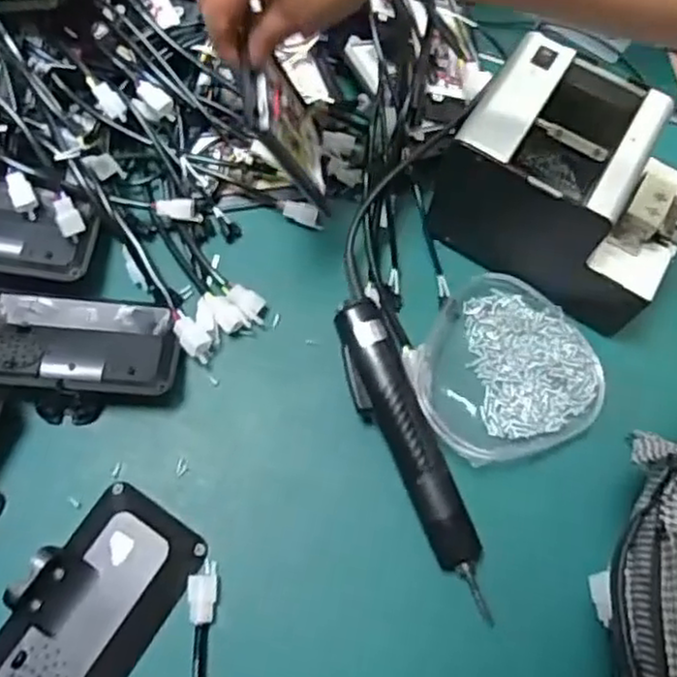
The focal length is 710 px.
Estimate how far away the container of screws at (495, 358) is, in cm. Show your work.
Edges: (454, 295), (562, 446)
Physical size across the view ≈ 14.6 cm
Size in the image = √((562 − 454)² + (446 − 295)²) = 186 px
Depth = focal length × physical size ÷ size in the image = 710 × 14.6 ÷ 186 = 55.7 cm
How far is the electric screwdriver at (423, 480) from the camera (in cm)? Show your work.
Edges: (352, 300), (485, 621)
Physical size across the view ≈ 25.7 cm
Size in the image = √((485 − 352)² + (621 − 300)²) = 347 px
Depth = focal length × physical size ÷ size in the image = 710 × 25.7 ÷ 347 = 52.6 cm
